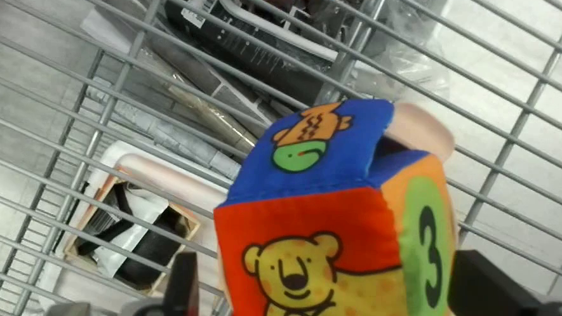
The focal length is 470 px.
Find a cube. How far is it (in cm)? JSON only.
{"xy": [322, 245], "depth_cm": 17.8}
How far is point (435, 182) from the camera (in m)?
0.199
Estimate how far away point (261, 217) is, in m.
0.191
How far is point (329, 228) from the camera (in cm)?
17.5
